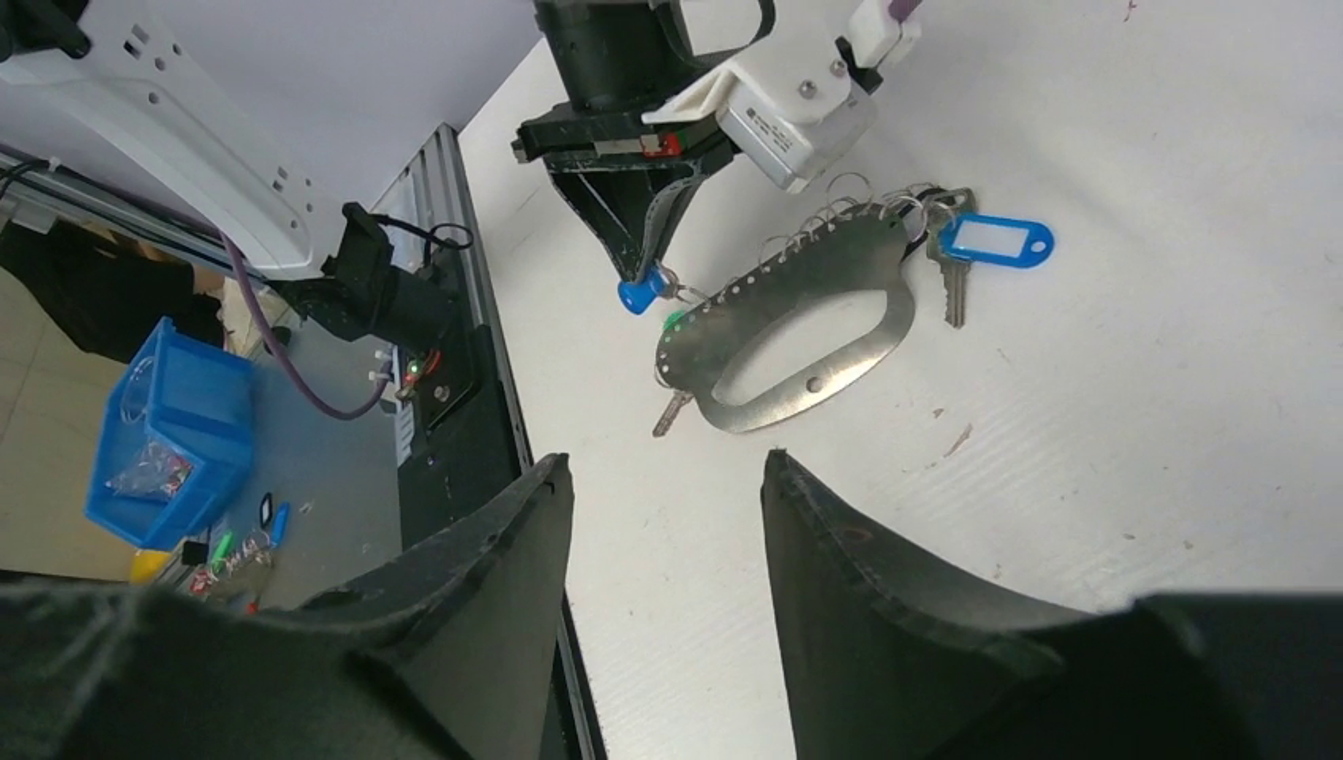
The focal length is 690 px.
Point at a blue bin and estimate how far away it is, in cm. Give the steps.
Location: (179, 402)
Endpoints: (123, 539), (223, 352)
Size in the image = √((223 − 123)² + (539 − 352)²) = 212 px
True size ≈ 24.7 cm
Distance from the camera = focal length × true size ÷ size in the image = 690 × 24.7 ÷ 212 = 80.4 cm
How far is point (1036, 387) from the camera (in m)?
0.278
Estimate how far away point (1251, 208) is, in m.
0.252
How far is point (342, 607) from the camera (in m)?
0.068
